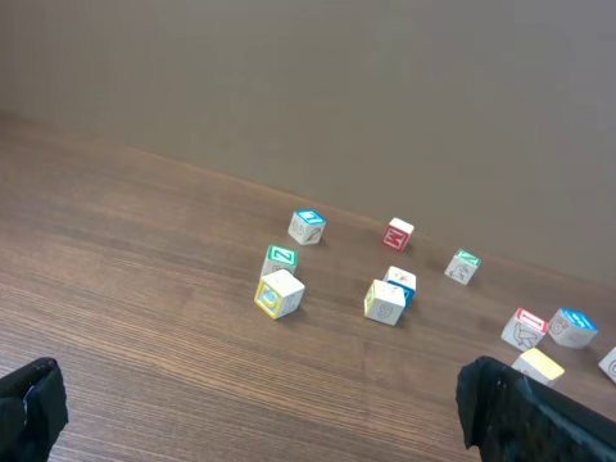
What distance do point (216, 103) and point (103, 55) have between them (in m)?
0.169

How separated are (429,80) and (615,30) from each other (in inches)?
8.30

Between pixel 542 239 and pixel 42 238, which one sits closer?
pixel 42 238

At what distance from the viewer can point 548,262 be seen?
0.666 metres

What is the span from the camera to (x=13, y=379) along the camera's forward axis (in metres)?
0.075

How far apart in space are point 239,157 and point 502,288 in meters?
0.404

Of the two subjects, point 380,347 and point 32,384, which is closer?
point 32,384

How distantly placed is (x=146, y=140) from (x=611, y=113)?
24.74 inches

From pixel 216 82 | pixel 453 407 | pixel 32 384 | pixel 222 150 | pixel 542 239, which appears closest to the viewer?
pixel 32 384

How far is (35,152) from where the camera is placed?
506 mm

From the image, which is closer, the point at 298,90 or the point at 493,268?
the point at 298,90

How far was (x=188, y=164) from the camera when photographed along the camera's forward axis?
0.612 metres

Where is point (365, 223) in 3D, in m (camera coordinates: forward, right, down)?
(0.617, 0.081, -0.010)

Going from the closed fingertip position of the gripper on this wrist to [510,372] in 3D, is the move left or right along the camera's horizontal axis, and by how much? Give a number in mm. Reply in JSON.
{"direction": "right", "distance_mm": 50}

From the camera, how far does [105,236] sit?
0.400 m

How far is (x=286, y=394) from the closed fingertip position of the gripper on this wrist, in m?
0.230

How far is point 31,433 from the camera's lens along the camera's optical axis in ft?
0.258

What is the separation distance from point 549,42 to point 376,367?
44.9cm

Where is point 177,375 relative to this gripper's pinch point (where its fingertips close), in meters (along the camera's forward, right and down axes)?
(0.195, -0.084, 0.069)

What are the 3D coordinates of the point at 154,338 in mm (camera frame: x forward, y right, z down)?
(311, -119, 83)

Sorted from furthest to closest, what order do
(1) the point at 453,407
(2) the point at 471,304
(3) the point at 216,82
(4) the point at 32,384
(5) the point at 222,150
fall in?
(5) the point at 222,150
(3) the point at 216,82
(2) the point at 471,304
(1) the point at 453,407
(4) the point at 32,384

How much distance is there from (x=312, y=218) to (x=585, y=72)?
38.4 centimetres

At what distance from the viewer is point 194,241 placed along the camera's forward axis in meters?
0.442

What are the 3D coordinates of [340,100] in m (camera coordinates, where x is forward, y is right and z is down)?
(0.569, 0.042, -0.176)

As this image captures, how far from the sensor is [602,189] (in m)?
0.609

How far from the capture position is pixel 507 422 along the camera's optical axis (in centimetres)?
8.6

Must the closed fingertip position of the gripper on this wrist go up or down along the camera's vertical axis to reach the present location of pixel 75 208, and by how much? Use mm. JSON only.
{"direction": "up", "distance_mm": 58}
